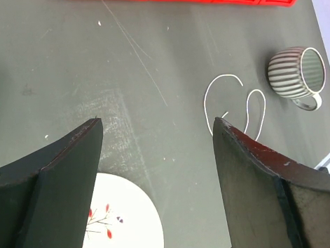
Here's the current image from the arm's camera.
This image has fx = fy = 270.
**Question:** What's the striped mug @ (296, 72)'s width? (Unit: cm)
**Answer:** 11.1 centimeters.

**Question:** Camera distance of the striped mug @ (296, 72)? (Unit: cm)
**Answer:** 48.7 centimeters.

